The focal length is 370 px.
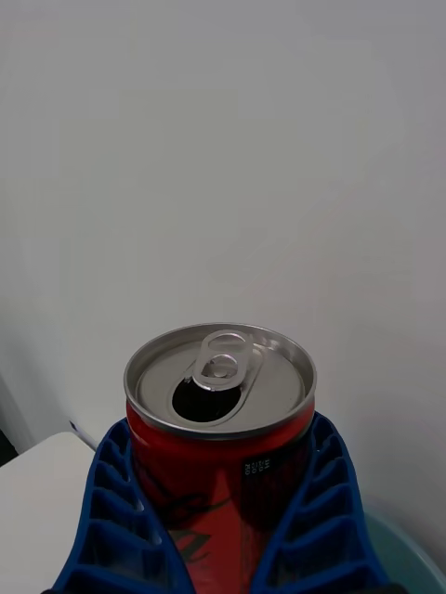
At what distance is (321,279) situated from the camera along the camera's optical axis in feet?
0.68

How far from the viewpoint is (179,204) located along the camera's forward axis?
268 mm

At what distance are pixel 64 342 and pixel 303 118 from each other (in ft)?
1.73

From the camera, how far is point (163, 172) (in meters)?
0.27

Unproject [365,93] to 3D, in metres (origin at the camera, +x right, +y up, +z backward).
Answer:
(0.063, 0.090, -0.156)

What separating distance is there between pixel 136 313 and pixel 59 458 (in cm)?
43.8

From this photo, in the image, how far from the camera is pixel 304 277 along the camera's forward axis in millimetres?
214

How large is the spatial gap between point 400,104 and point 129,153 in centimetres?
20.3

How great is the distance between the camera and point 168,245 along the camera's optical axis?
0.30 meters

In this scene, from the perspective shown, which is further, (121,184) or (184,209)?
(121,184)

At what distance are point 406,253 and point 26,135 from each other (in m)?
0.42

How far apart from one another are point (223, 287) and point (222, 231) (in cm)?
4.2

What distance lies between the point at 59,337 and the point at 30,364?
308 millimetres

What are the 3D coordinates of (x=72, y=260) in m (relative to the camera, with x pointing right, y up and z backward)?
(-0.177, 0.048, -0.442)

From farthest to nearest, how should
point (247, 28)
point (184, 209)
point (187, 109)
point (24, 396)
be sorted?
point (24, 396), point (184, 209), point (187, 109), point (247, 28)

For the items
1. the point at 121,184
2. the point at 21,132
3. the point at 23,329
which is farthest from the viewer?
the point at 23,329

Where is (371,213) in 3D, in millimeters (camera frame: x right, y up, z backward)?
(72, 41, -173)

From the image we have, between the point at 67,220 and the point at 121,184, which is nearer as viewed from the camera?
the point at 121,184

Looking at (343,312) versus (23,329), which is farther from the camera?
(23,329)

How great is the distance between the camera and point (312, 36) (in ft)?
0.53

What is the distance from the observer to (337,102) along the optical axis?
0.544 ft

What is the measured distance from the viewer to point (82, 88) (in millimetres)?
299

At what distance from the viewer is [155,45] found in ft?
0.75
